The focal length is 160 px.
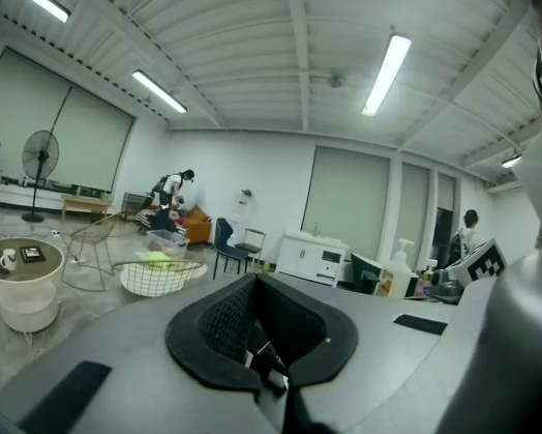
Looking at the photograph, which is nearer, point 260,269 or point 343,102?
point 343,102

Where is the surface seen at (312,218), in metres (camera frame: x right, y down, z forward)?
(0.796, 0.026, 2.969)

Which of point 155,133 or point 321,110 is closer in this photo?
point 321,110

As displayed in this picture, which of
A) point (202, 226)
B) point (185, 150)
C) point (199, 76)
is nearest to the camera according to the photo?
point (199, 76)

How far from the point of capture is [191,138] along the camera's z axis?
11.165ft

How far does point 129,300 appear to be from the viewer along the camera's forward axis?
99.4 cm

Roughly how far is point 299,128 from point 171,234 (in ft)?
10.227

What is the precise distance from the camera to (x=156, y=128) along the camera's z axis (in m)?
3.166

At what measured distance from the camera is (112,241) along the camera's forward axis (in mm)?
1704

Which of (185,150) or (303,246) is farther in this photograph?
(185,150)

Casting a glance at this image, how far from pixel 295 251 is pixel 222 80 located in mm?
2948

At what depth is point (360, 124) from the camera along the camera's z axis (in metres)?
2.404

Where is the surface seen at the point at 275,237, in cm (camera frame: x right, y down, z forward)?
(9.2, 39.6, 300.1)

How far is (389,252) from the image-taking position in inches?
102.90

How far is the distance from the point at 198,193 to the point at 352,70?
3577mm

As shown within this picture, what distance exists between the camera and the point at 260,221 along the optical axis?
3.063 meters

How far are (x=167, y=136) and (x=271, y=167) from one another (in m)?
3.314

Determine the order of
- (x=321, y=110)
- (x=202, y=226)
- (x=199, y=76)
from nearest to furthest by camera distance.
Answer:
(x=199, y=76), (x=321, y=110), (x=202, y=226)

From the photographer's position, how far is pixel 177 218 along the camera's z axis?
3043 millimetres

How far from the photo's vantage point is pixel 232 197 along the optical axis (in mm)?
3172

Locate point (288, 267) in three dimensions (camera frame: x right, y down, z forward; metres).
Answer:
(0.274, 0.799, 2.452)

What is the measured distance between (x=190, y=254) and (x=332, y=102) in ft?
11.232

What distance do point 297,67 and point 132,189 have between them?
14.339 ft
